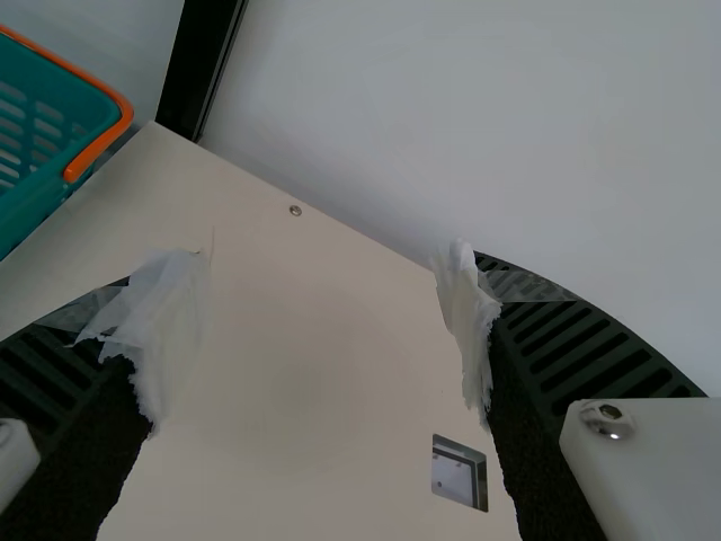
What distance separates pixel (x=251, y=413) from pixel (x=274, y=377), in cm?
3.6 cm
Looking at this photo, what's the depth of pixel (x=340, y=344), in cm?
41.3 cm
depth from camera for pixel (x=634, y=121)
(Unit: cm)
43.6 cm
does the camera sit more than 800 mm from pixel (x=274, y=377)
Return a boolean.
False
